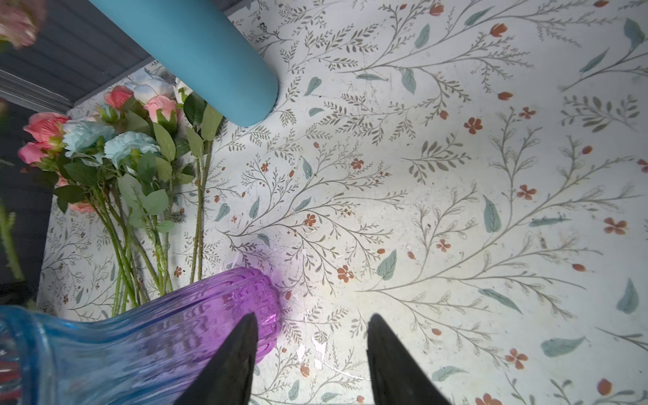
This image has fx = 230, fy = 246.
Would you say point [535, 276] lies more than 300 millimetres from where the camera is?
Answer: no
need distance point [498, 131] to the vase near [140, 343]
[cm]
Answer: around 36 centimetres
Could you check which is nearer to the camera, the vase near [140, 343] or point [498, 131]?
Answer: the vase near [140, 343]
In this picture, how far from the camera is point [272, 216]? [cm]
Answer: around 32 centimetres
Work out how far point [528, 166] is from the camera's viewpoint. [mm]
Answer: around 219 millimetres
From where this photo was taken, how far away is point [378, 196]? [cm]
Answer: around 27 centimetres
